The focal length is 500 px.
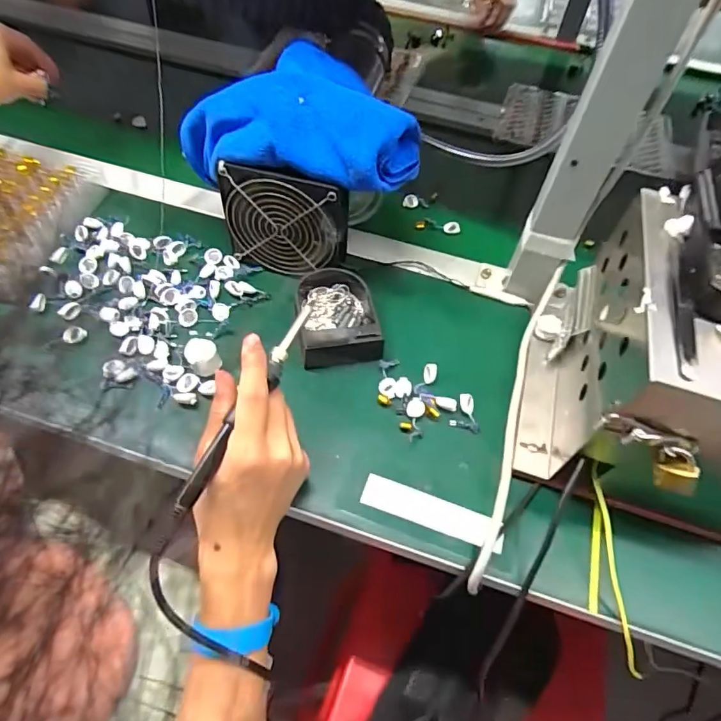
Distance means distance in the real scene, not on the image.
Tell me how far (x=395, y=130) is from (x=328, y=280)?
158 millimetres

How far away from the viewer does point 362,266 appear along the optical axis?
0.56 meters

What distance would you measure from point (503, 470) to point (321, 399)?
17.0 cm

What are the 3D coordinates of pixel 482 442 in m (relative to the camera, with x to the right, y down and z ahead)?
(0.108, 0.073, 0.438)

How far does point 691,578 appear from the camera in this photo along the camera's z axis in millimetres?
394

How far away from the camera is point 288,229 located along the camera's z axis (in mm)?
486

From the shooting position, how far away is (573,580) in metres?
0.38

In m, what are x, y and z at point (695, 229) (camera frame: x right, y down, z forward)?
(0.243, -0.095, 0.359)

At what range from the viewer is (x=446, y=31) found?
102.9 centimetres

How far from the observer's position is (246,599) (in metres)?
0.35

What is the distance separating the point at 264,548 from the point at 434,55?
1.08 meters

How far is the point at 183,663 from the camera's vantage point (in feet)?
1.59

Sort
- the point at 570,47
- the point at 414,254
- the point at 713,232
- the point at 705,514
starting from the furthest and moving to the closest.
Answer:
the point at 570,47
the point at 414,254
the point at 705,514
the point at 713,232

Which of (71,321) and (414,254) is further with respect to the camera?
(414,254)

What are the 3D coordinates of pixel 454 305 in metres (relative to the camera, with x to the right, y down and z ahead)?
(0.102, -0.059, 0.533)

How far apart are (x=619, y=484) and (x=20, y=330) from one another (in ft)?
1.78

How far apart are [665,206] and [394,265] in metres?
0.27

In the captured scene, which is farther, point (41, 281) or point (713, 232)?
point (41, 281)

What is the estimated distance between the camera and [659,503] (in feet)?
1.29

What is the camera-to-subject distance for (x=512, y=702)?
0.50m

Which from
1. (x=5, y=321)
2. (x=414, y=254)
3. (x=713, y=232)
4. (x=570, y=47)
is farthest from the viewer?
(x=570, y=47)

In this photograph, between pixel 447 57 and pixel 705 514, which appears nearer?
pixel 705 514

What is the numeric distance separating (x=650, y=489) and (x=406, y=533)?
195 mm
